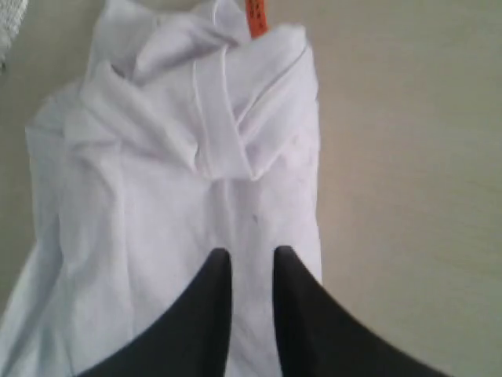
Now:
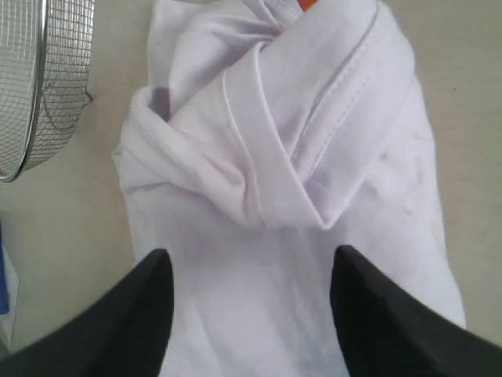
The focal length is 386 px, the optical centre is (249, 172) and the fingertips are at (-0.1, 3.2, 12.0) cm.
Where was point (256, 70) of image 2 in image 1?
[223, 65]
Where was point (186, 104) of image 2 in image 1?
[156, 80]
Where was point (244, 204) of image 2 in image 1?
[196, 158]
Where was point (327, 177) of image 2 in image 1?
[257, 148]
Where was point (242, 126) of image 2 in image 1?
[204, 102]
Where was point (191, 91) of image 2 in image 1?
[157, 73]
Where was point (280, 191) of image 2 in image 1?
[226, 150]
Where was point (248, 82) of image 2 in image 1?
[215, 72]
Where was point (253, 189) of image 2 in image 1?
[204, 148]
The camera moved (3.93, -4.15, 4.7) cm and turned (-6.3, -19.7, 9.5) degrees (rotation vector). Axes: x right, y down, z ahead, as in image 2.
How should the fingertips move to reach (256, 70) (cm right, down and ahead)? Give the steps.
In image 1: (223, 65)
Lens distortion: small
With the camera's turn undone = (223, 65) rotated by (6.3, 19.7, -9.5) degrees = (337, 8)
Parallax in x = 337 - 256 = 81 px
Pixels from centre = 337 - 249 = 88 px
Depth = (focal length * move right - pixels from centre * move ahead) / parallax = (386 * 3.93 - 88 * 4.7) / 81 = (1516.98 - 413.6) / 81 = 1103.38 / 81 = 13.6 cm
Right of the camera = (x - centre x) * depth / focal length = (256 - 249) * 13.6 / 386 = 0.2 cm
Down from the camera = (y - centre y) * depth / focal length = (70 - 172) * 13.6 / 386 = -3.6 cm
Offset = (right, down, depth) - fingertips = (0.2, -3.6, 13.6) - (-0.1, 3.2, 12.0) = (0.3, -6.8, 1.6) cm
Between the fingers? no
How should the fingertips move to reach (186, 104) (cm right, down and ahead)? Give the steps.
In image 1: (156, 80)
Lens distortion: small
With the camera's turn undone = (156, 80) rotated by (6.3, 19.7, -9.5) degrees = (272, 43)
Parallax in x = 272 - 186 = 86 px
Pixels from centre = 272 - 249 = 23 px
Depth = (focal length * move right - pixels from centre * move ahead) / parallax = (386 * 3.93 - 23 * 4.7) / 86 = (1516.98 - 108.1) / 86 = 1408.88 / 86 = 16.4 cm
Right of the camera = (x - centre x) * depth / focal length = (186 - 249) * 16.4 / 386 = -2.7 cm
Down from the camera = (y - centre y) * depth / focal length = (104 - 172) * 16.4 / 386 = -2.9 cm
Offset = (right, down, depth) - fingertips = (-2.7, -2.9, 16.4) - (-0.1, 3.2, 12.0) = (-2.6, -6.1, 4.4) cm
Between the fingers? no
